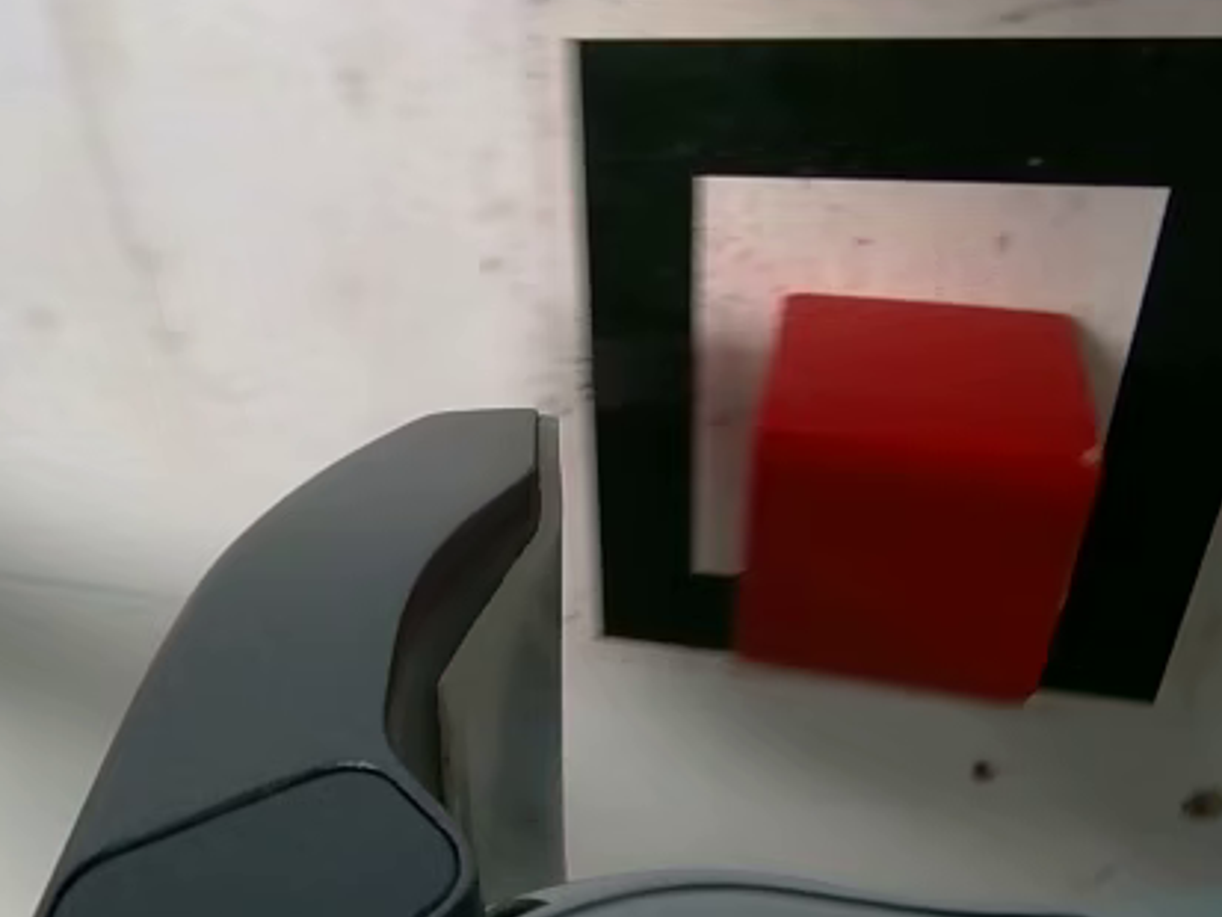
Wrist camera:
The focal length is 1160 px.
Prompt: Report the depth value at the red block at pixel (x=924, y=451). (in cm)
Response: 13.2

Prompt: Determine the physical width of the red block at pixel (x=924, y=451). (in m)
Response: 0.038

